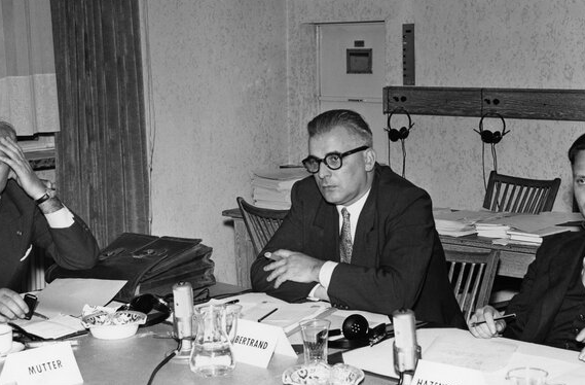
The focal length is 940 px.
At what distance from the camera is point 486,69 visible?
17.4 feet

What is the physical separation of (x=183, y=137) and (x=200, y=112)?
0.64 feet

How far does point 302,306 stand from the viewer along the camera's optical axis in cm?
274

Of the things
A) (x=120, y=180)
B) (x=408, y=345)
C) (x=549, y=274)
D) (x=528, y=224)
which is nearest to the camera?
(x=408, y=345)

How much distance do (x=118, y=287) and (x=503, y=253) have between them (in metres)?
1.70

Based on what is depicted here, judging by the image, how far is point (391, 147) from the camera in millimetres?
5795

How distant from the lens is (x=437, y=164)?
5601 millimetres

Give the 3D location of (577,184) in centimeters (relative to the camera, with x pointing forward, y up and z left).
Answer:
(259, 2, -79)

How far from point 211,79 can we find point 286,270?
283 centimetres

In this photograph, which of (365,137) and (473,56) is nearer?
(365,137)

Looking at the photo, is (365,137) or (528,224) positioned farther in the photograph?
(528,224)

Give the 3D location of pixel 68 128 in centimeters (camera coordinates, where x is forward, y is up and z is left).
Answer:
(474, 32, 112)

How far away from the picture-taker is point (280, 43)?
6.05 metres

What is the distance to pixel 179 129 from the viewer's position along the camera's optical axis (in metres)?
5.38

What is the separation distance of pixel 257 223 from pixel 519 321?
152 centimetres

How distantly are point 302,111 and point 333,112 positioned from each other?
3.01 meters

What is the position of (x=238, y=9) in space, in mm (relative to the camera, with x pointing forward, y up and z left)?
(5708, 1107, 331)

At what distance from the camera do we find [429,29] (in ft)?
18.0

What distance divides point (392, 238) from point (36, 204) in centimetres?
119

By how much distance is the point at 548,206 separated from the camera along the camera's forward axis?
15.3 feet

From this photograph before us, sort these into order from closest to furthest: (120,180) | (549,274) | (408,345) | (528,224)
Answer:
(408,345) < (549,274) < (528,224) < (120,180)

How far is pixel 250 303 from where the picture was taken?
2795 millimetres
